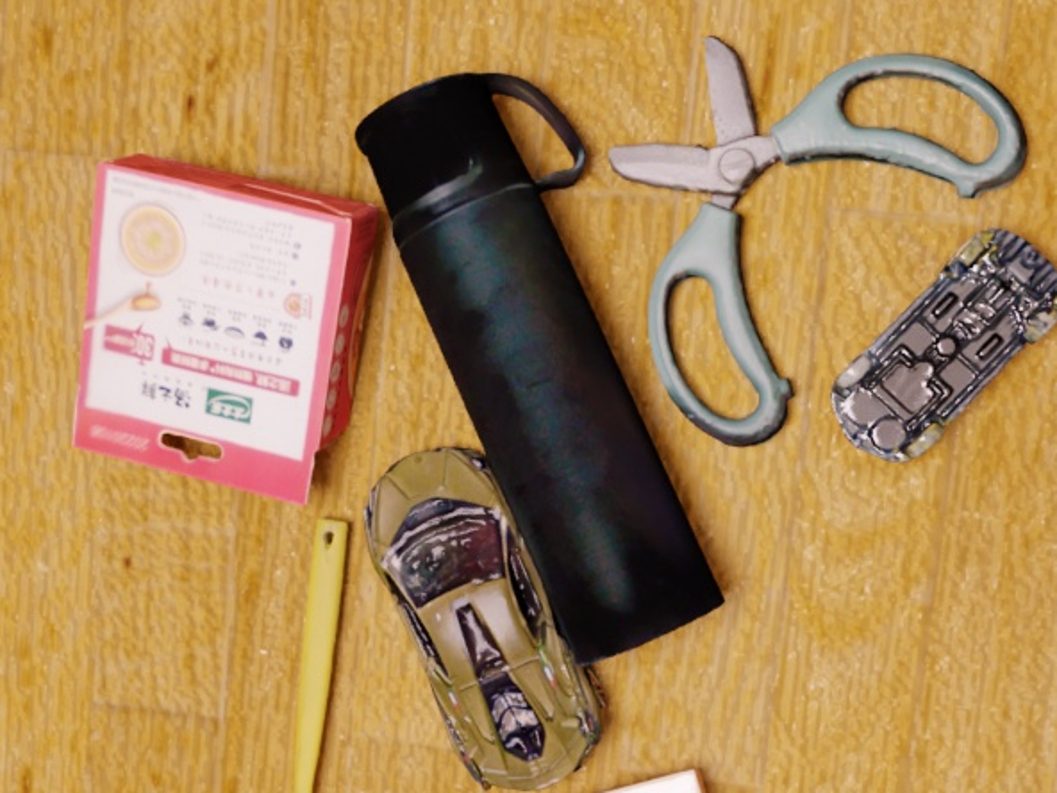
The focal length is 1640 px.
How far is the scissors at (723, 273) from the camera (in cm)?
68.4
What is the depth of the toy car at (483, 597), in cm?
71.7
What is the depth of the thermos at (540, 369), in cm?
68.5
